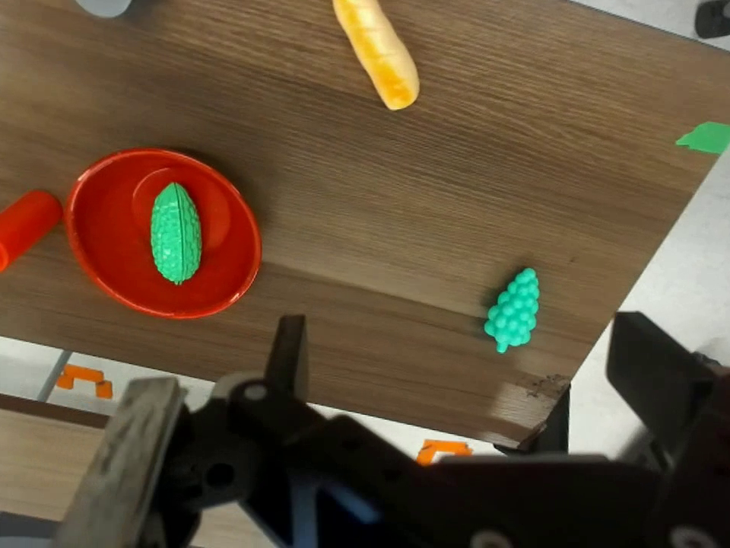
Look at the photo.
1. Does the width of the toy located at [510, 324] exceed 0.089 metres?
No
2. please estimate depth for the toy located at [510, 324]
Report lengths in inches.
Estimated at 20.3 inches.
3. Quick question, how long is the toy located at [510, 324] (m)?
I make the toy located at [510, 324] about 0.084 metres.
